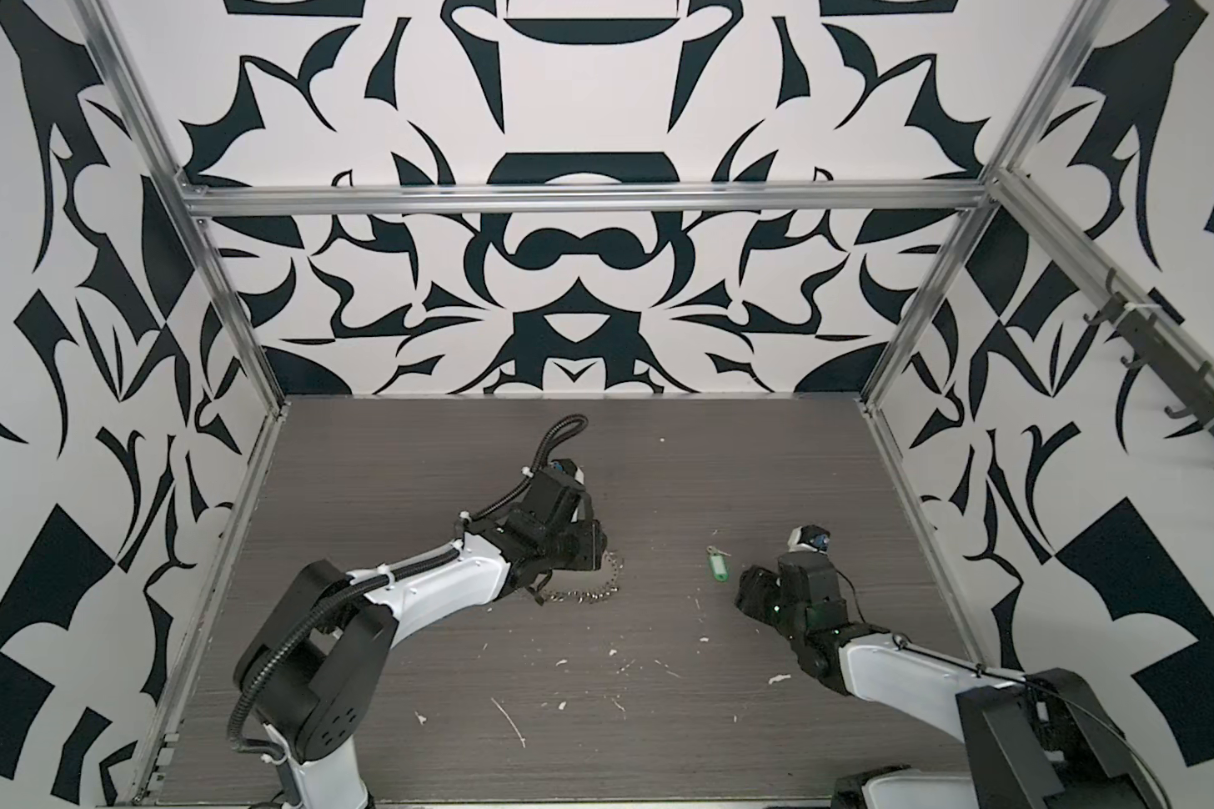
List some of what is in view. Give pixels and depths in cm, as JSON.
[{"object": "grey hook rack", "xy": [1153, 349], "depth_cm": 66.1}, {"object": "aluminium frame back bar", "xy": [190, 199], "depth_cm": 94.9}]
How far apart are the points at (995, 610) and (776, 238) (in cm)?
67.1
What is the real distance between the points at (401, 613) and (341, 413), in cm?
83.1
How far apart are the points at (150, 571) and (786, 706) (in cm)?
92.1
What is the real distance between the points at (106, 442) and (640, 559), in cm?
76.1
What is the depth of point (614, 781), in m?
0.80
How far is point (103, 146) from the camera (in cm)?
81.0
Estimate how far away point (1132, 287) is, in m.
0.73
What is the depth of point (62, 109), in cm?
77.7
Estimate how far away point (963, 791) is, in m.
0.51
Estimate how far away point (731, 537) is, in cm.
104.8
